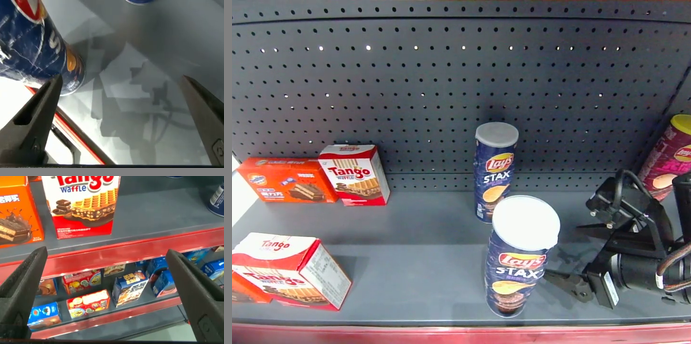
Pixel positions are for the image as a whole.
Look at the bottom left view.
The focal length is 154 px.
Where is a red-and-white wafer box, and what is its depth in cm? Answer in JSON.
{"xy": [81, 204], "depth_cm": 21.3}
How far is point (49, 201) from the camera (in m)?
0.20
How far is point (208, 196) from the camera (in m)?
0.37
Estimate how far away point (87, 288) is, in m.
0.61
